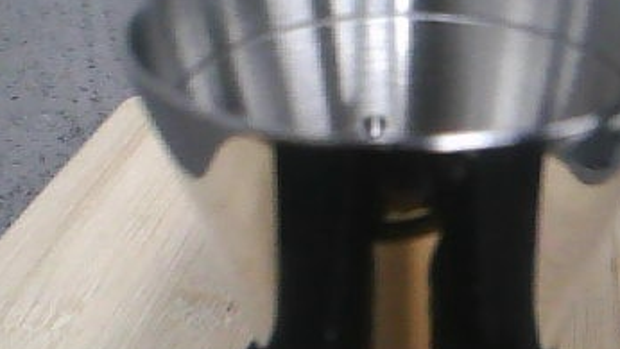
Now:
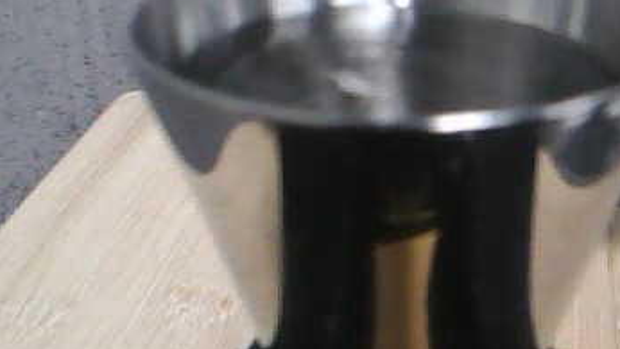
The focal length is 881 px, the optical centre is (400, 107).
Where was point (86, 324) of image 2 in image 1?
[92, 328]
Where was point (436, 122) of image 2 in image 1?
moved
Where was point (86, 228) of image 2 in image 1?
[92, 231]
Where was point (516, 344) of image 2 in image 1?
on the gripper
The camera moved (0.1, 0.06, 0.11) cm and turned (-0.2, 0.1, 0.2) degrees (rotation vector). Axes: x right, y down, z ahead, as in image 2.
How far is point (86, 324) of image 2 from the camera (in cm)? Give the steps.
Match in image 1: (92, 328)
Lens distortion: small
Without the rotation = (92, 328) rotated by (0.2, -0.1, -0.2) degrees = (91, 326)
Disparity in x = 91 − 86 = 5 px, too small to triangulate
Depth by eye ≈ 23.0 cm
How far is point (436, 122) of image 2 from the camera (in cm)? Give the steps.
Match in image 1: it moved, so can't triangulate
Depth by eye ≈ 5.7 cm
